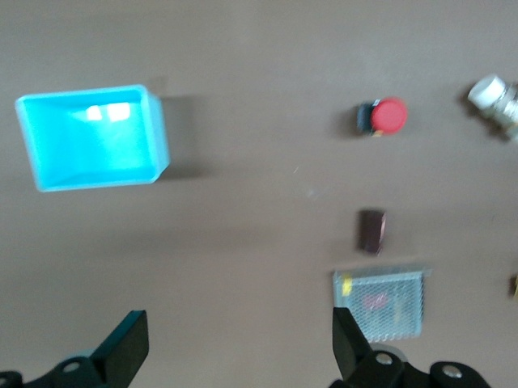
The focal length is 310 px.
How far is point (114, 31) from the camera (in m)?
0.394
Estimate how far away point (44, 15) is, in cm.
39.0
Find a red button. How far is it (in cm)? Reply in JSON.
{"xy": [389, 115], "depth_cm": 34.4}
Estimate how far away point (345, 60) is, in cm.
40.2
